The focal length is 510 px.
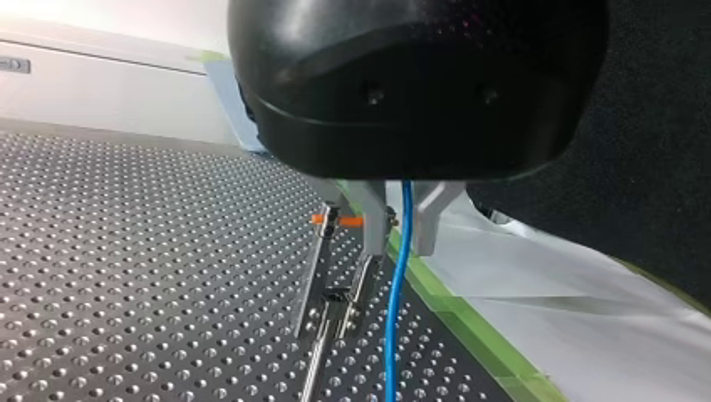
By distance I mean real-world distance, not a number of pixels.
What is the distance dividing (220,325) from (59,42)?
96.0cm

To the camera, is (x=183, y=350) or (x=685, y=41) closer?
(x=183, y=350)

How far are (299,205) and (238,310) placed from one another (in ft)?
0.86

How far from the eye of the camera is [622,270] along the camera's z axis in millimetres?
751

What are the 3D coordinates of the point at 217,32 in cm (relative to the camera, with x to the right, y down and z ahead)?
(-36.6, -46.9, 130.0)

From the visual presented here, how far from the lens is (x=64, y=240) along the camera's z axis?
17.59 inches

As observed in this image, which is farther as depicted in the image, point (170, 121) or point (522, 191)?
point (170, 121)

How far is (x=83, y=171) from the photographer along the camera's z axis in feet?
1.95

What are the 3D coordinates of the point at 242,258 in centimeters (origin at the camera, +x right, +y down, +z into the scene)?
(-11.5, 4.0, 49.2)

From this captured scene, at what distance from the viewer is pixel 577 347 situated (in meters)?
0.49

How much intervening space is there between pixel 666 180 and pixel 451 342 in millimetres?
493

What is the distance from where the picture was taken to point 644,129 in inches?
29.68

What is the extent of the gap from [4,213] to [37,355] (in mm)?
213

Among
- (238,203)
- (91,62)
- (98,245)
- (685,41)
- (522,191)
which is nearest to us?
(98,245)

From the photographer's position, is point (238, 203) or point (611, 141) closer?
point (238, 203)

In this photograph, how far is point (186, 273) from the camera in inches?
17.42

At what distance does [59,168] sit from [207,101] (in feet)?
2.09

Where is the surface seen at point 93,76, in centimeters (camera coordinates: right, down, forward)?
(-57.4, -30.2, 109.5)

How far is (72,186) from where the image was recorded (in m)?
0.55

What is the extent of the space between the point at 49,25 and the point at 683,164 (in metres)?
1.26

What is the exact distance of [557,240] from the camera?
2.742 ft

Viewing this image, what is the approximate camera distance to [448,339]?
44.7cm

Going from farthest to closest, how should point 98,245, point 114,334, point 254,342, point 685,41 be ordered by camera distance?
point 685,41 > point 98,245 > point 254,342 > point 114,334
